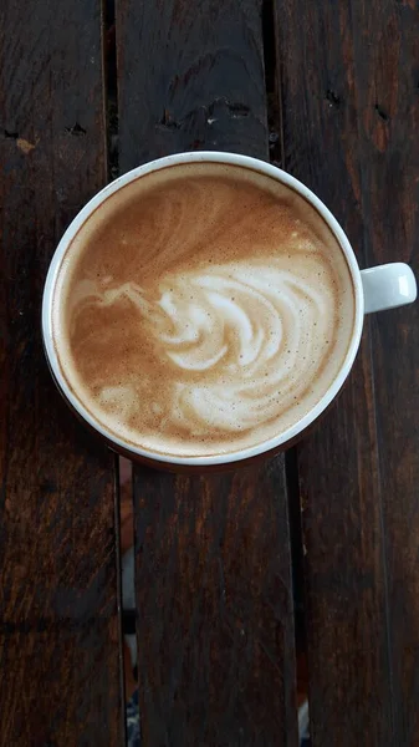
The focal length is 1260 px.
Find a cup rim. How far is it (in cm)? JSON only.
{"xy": [223, 161], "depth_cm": 37.6}
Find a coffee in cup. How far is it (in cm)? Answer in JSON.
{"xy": [203, 310], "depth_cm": 37.5}
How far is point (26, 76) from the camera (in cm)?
41.3
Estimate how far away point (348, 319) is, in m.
0.37
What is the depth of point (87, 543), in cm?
40.5
